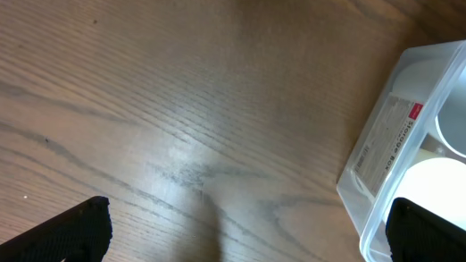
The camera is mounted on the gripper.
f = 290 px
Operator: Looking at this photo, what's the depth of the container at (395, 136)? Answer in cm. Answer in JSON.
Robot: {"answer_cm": 22.2}
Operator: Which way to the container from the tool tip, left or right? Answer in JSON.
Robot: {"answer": "right"}
